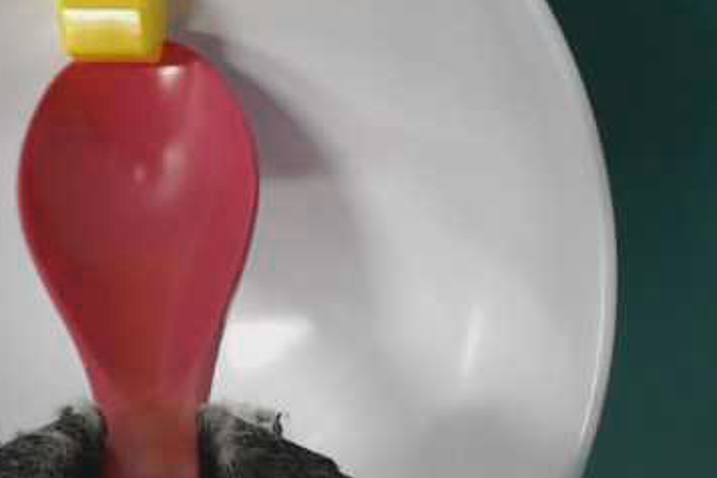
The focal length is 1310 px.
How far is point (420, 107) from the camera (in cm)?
20.8
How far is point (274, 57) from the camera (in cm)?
22.3
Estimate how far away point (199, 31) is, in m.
0.224
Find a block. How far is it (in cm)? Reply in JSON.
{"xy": [113, 11], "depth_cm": 19.8}
